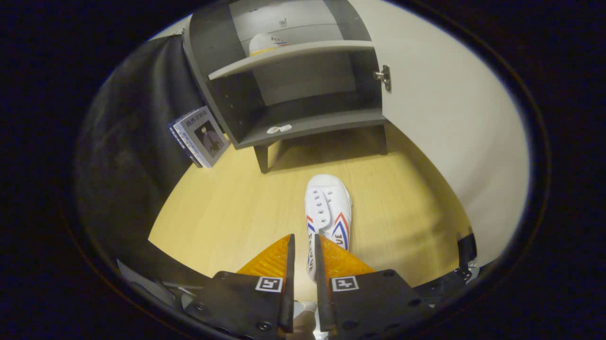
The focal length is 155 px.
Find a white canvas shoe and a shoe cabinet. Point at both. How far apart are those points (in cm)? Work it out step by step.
White canvas shoe: pixel (328, 208), depth ≈ 24.4 cm
Shoe cabinet: pixel (222, 101), depth ≈ 26.5 cm
Offset across the image ≈ 32.9 cm
Depth offset = 26.5 − 24.4 = 2.1 cm
Total distance = √(offset across the image² + depth offset²) = √(32.9² + 2.1²) = 33.0 cm
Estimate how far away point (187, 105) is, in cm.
57.1
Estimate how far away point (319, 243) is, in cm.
13.0
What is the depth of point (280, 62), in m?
0.402
